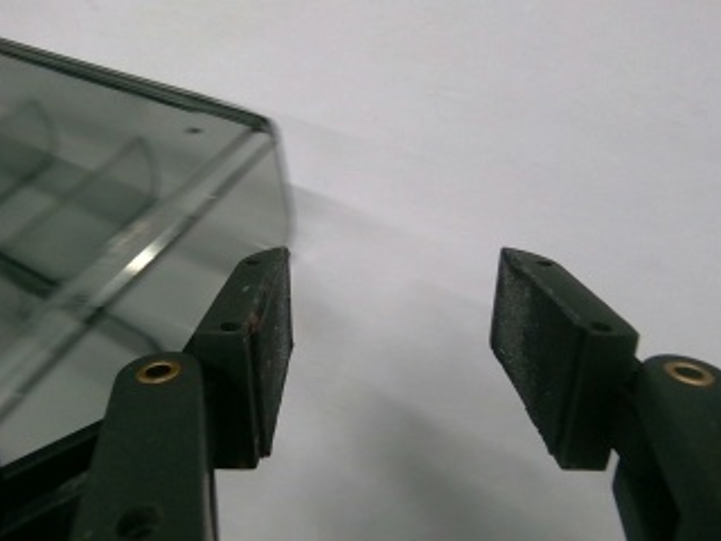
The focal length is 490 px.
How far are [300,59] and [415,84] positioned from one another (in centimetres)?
6.2

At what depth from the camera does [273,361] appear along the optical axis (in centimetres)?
8.5

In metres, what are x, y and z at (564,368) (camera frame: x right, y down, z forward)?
(0.032, 0.015, 0.076)

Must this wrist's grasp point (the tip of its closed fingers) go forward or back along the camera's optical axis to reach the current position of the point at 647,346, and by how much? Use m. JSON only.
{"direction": "forward", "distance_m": 0.026}

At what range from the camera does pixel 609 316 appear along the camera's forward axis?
0.249 ft

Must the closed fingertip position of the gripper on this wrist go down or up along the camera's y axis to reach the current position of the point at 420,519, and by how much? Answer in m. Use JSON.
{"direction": "down", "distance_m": 0.050}

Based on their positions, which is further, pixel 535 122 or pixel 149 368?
pixel 535 122

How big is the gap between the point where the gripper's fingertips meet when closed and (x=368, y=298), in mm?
41

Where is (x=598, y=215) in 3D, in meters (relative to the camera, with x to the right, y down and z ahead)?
(0.082, -0.019, 0.170)

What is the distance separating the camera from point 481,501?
0.115 m

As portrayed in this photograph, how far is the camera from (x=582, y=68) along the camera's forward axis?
0.226m

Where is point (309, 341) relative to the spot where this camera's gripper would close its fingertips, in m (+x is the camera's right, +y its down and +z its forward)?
(-0.022, 0.012, 0.032)

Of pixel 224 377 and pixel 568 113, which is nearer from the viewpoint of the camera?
pixel 224 377

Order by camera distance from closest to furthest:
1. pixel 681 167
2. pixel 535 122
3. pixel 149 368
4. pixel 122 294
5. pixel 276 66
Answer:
pixel 149 368
pixel 122 294
pixel 681 167
pixel 535 122
pixel 276 66

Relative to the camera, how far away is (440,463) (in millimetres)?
121

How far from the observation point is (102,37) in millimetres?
273

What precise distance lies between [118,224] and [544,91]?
186 mm

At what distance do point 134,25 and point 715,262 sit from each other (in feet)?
1.007

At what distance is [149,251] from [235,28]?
0.210 meters

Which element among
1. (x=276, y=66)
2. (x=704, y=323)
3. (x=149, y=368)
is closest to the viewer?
(x=149, y=368)

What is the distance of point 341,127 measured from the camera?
0.208 metres

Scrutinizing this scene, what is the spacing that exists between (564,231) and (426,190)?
0.050m

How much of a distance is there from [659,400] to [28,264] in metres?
0.190

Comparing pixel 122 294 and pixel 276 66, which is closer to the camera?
pixel 122 294

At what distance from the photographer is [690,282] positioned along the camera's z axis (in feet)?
0.494

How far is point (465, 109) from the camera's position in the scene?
21.1cm

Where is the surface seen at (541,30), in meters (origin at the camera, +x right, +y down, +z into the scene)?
(0.092, -0.122, 0.250)
